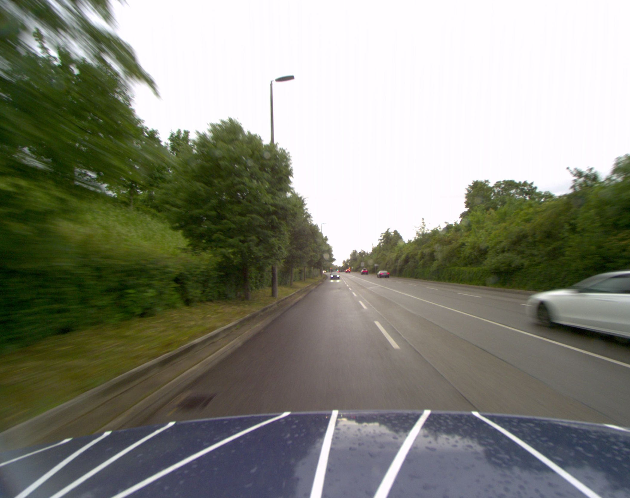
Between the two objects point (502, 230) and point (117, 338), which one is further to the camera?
point (502, 230)

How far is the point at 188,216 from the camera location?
38.3 ft

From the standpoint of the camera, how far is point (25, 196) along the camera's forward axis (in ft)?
8.78

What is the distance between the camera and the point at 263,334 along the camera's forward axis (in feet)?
25.0

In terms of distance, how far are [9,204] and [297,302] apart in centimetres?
1202

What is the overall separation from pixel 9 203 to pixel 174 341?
3.62 meters

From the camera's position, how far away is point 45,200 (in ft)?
9.60

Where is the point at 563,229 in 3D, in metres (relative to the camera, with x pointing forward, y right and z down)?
(14.10, 13.75, -1.09)

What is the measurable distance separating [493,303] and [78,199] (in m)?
13.5

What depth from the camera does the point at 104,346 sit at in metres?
4.81

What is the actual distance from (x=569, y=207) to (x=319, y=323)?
16496 mm

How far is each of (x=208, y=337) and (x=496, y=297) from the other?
1418 centimetres

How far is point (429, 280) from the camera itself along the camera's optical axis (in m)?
31.3

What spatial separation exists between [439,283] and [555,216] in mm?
12535

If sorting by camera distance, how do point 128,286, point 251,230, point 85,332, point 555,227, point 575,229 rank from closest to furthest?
point 85,332, point 128,286, point 251,230, point 575,229, point 555,227

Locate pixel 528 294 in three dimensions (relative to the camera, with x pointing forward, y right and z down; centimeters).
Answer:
(1408, 1193, 251)

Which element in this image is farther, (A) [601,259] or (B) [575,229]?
(B) [575,229]

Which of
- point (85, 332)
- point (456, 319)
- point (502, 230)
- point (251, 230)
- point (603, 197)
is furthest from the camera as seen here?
point (502, 230)

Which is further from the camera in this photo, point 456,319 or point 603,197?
point 603,197

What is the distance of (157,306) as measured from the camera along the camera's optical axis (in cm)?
683

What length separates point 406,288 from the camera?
21.8 m

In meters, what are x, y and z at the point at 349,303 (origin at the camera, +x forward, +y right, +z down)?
(13.35, 1.78, 2.76)

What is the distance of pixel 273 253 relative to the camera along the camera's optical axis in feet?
33.0
